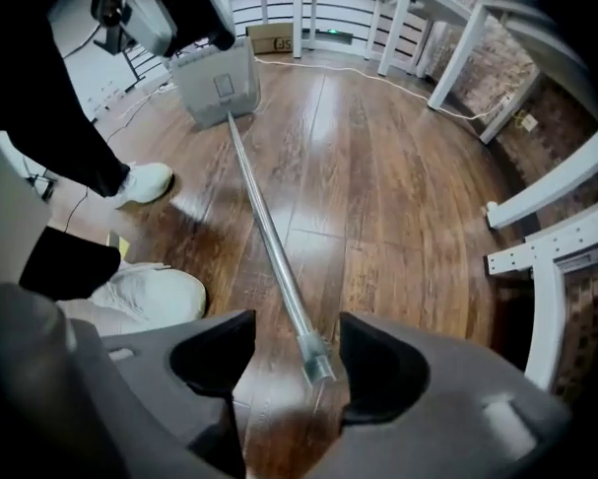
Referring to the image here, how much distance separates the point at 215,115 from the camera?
0.344m

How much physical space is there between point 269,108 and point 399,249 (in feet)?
1.787

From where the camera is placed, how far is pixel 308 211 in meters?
0.268

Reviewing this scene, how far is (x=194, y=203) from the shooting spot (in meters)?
0.274

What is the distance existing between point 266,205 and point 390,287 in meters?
0.268

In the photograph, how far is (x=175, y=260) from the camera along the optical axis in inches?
9.30

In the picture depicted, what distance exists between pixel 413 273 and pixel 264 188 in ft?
1.084

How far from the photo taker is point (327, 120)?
0.364 metres

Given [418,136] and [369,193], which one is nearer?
[369,193]

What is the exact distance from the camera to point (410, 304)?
0.217 metres

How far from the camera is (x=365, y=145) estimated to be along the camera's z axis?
0.333 m

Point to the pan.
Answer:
(217, 83)

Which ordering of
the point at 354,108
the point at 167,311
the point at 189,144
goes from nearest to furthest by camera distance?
1. the point at 167,311
2. the point at 189,144
3. the point at 354,108

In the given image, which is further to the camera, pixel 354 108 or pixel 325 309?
pixel 354 108

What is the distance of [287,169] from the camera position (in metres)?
0.300

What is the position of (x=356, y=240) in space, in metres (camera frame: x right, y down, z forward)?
(0.101, 0.003, 0.252)

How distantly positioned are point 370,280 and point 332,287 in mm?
68

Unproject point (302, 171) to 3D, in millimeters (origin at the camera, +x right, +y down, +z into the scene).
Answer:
(8, -143, 297)
